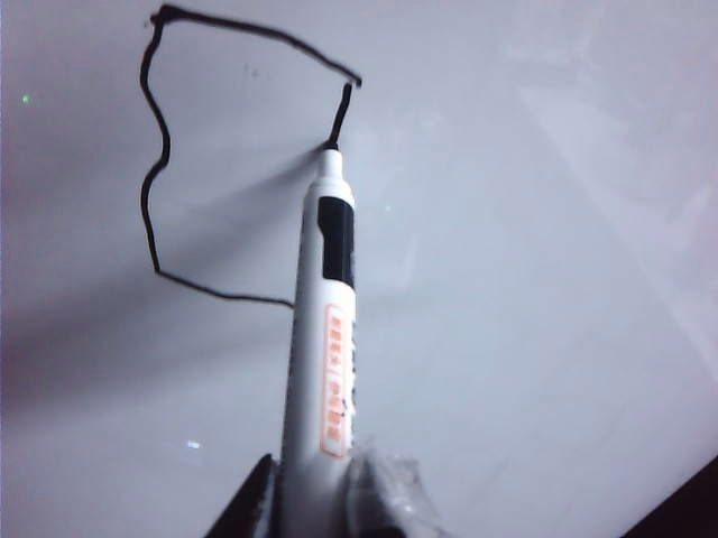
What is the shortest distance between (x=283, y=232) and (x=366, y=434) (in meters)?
0.113

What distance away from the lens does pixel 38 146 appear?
17.7cm

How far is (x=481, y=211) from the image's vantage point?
170 mm

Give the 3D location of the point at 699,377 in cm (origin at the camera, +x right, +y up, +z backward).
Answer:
(12.9, -4.3, -19.8)

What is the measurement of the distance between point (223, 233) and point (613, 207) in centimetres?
13.4

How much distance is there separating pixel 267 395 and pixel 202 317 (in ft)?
0.163

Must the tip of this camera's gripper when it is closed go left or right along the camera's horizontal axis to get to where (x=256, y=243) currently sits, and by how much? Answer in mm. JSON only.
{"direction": "left", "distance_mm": 31}

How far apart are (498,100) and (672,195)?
0.063 meters

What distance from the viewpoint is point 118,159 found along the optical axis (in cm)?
17.6

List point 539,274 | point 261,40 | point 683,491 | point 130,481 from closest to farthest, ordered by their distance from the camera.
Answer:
point 261,40 < point 539,274 < point 683,491 < point 130,481

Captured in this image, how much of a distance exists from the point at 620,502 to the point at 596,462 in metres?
0.034

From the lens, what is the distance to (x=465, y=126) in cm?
15.5

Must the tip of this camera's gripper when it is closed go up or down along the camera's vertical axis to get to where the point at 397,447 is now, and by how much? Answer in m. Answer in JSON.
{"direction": "down", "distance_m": 0.049}

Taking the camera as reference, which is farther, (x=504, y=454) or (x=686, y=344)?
(x=504, y=454)

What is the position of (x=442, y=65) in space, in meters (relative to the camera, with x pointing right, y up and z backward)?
(0.022, 0.058, -0.147)

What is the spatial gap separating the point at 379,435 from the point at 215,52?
0.580 ft

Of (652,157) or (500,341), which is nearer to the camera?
(652,157)

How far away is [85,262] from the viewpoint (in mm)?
204

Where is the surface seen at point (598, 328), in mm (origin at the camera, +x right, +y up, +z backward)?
(87, -23, -191)

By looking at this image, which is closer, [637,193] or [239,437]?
[637,193]

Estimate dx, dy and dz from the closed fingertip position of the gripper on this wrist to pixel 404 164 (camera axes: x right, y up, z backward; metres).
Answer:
(0.021, 0.070, -0.068)

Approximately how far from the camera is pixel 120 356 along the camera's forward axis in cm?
23.3

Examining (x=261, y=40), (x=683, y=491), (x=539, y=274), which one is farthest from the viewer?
(x=683, y=491)

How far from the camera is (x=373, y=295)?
0.195m

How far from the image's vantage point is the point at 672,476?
0.764 feet

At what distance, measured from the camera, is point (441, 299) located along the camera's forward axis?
0.192 metres

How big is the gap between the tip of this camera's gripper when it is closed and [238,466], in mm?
197
